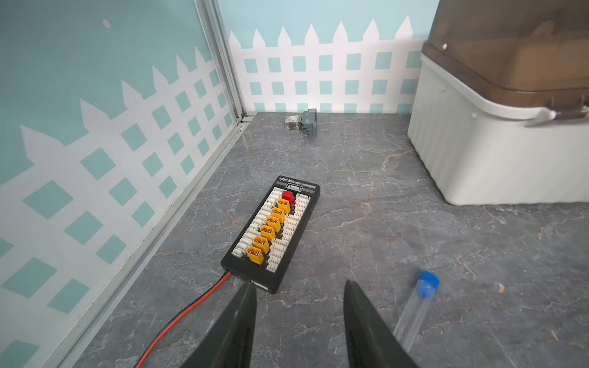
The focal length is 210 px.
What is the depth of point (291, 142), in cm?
41.3
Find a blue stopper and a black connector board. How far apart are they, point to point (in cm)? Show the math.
Blue stopper: at (428, 286), depth ~ 19.6 cm
Black connector board: at (256, 263), depth ~ 22.6 cm
Difference across the image ~ 17.0 cm
Depth difference = 22.6 - 19.6 = 3.0 cm
Total distance = sqrt(difference across the image**2 + depth difference**2) = sqrt(17.0**2 + 3.0**2) = 17.3 cm
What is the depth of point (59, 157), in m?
0.230
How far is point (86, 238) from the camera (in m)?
0.259
